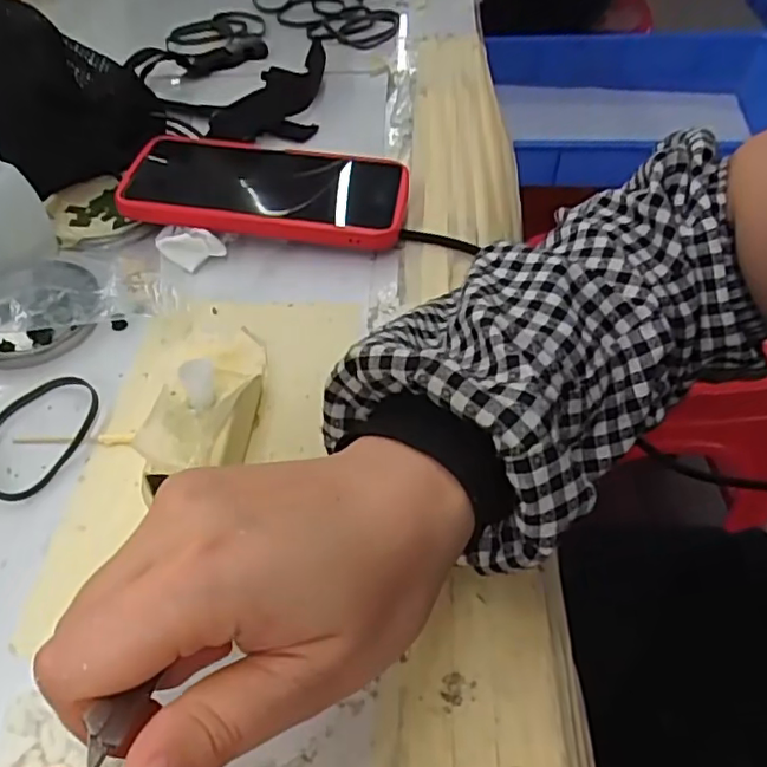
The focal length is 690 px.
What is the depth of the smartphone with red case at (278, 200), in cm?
41.7
